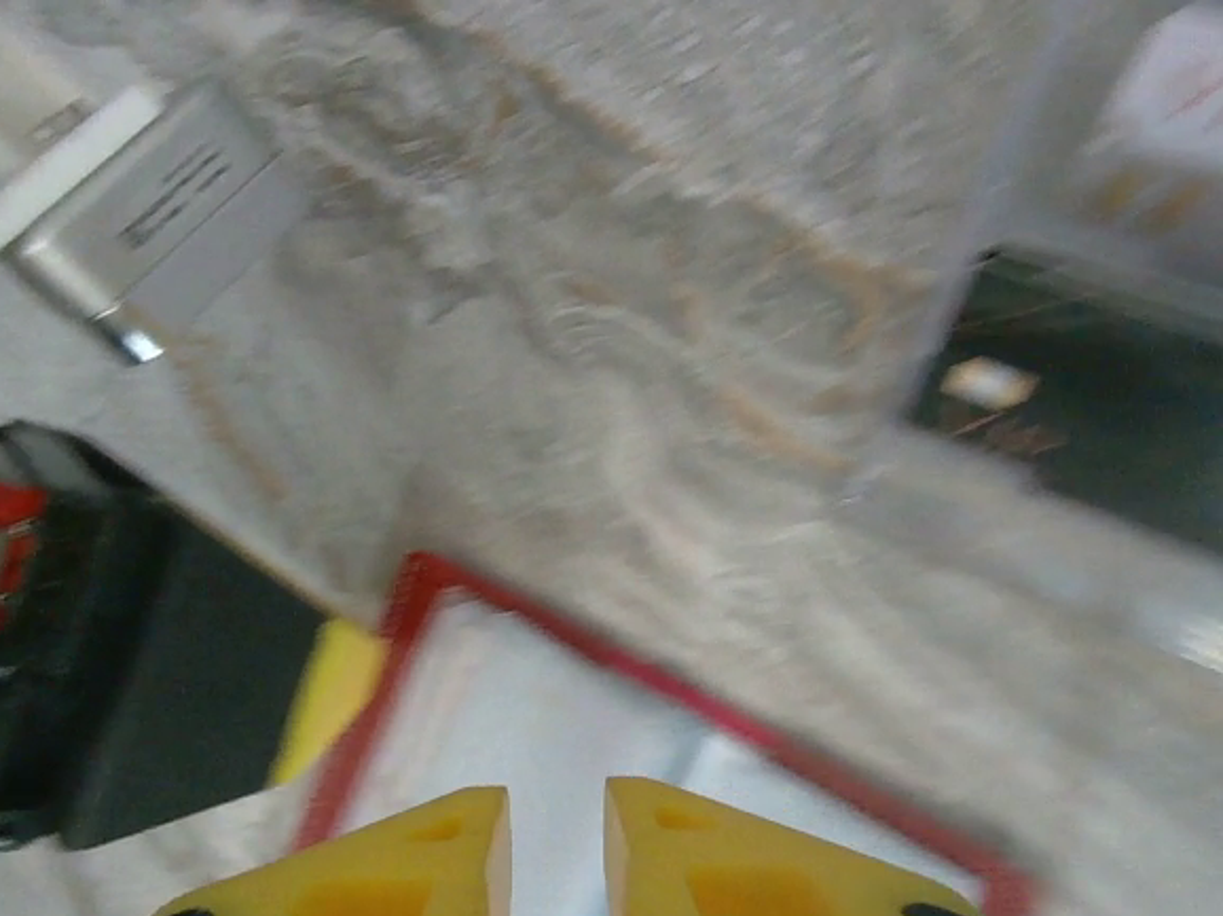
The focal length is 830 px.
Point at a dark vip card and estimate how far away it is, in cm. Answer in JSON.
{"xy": [1088, 381], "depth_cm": 16.4}
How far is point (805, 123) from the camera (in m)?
0.184
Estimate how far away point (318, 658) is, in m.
0.160
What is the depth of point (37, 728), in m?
0.137
